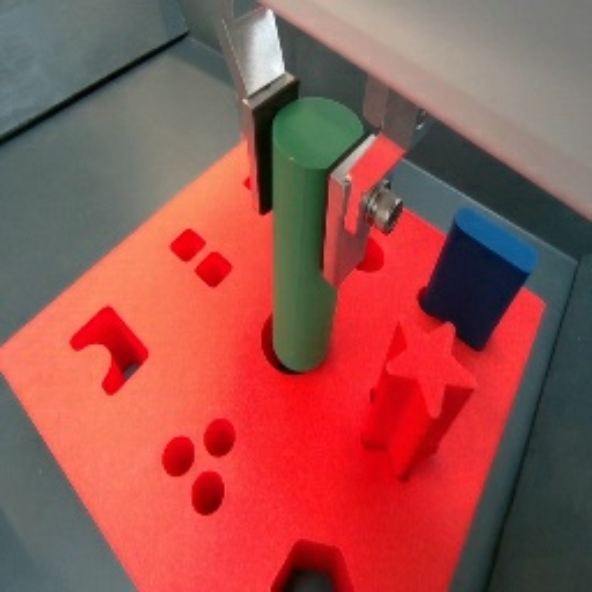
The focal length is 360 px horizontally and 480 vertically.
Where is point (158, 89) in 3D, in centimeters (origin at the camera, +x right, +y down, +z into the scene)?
(-15.4, -18.3, 42.2)

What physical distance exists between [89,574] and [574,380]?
301mm

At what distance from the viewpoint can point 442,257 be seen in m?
0.19

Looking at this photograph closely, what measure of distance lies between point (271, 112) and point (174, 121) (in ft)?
0.97

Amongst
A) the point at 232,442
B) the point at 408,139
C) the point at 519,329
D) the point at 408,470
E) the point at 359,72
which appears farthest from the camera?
the point at 359,72

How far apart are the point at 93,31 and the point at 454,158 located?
0.42 metres

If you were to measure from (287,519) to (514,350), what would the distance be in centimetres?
14.6

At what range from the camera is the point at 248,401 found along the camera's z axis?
186 millimetres

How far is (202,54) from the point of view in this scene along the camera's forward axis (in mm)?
465

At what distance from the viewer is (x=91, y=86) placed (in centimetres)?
42.1

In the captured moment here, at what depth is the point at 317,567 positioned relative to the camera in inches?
6.84

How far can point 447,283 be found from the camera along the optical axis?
196mm

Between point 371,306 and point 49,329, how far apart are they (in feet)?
0.61

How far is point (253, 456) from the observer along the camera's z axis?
0.17 metres

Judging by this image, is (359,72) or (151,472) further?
(359,72)

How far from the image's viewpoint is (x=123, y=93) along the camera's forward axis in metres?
0.42

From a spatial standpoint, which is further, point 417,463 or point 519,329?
point 519,329

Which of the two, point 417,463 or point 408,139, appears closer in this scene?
point 408,139

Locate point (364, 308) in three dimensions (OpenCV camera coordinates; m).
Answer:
(0.045, 0.006, 0.216)

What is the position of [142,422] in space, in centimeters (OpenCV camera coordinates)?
(-7.3, 4.7, 17.9)

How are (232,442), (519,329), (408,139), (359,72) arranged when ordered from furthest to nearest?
(359,72) → (519,329) → (232,442) → (408,139)

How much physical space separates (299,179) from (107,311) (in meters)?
0.15

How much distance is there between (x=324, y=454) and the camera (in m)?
0.17
